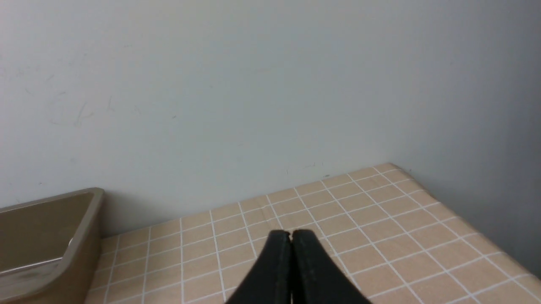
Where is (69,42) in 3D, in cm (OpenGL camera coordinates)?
(-27.0, 15.2, -49.9)

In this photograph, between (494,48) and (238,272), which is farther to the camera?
(494,48)

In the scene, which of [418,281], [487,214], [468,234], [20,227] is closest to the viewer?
[418,281]

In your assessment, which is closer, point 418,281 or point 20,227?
point 418,281

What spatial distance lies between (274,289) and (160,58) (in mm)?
505

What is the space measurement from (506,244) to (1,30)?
95.4 centimetres

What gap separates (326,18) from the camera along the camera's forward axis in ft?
1.821

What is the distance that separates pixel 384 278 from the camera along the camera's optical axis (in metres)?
0.421

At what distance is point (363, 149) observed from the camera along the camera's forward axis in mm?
652

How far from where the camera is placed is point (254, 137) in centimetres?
60.2

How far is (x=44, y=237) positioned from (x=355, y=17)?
1.822 feet

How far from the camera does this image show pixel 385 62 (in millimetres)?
600

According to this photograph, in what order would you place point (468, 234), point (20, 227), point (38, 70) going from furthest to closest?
1. point (20, 227)
2. point (38, 70)
3. point (468, 234)

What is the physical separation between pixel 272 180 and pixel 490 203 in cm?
44.7

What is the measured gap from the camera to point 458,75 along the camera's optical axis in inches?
25.06

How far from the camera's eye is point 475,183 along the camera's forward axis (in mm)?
731

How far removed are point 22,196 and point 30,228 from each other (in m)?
0.050

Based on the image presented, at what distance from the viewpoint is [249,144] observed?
1.985 ft

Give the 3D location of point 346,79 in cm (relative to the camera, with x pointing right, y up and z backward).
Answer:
(10.5, 12.4, -59.7)

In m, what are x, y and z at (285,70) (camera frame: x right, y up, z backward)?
(0.011, 0.132, -0.573)

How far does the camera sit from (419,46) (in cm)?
60.2

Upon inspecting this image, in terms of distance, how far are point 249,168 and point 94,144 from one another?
0.230 m

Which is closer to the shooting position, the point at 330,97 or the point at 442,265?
the point at 442,265
